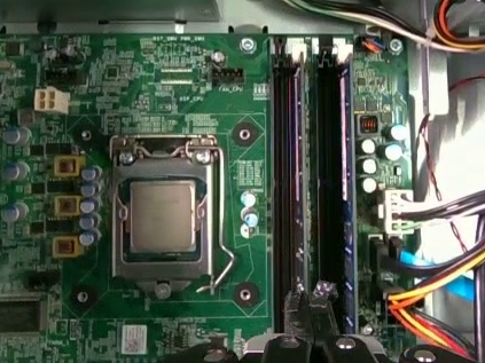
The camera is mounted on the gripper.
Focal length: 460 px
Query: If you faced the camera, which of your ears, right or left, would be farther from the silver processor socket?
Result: left
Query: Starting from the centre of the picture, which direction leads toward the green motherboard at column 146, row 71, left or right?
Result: left
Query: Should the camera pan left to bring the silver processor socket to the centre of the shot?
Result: yes
